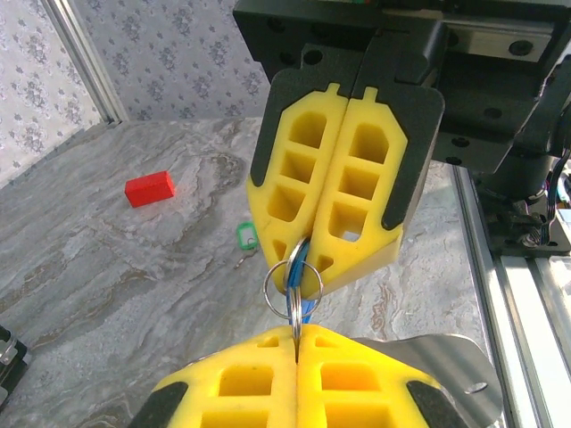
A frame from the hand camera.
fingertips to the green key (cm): 32.6
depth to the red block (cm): 48.6
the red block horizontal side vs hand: left
